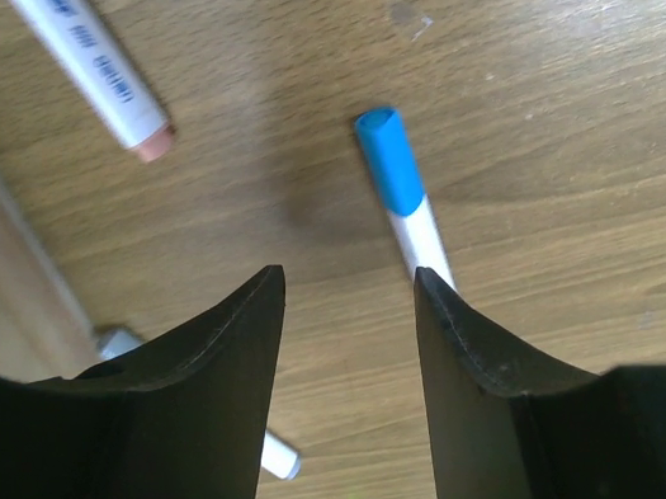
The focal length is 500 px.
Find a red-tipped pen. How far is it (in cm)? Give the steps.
Position in the image: (76, 31)
Opposite edges: (44, 42), (92, 6)
Size in the image = √((92 − 44)² + (42 − 6)²) = 60 px
True size ≈ 1.4 cm
Depth = focal length × true size ÷ size in the image = 500 × 1.4 ÷ 60 = 11.7 cm
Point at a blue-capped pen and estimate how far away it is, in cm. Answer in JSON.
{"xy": [392, 164], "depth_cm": 14.0}
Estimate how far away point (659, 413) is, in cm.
3.2
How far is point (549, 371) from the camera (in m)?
0.073
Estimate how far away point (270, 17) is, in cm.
12.4
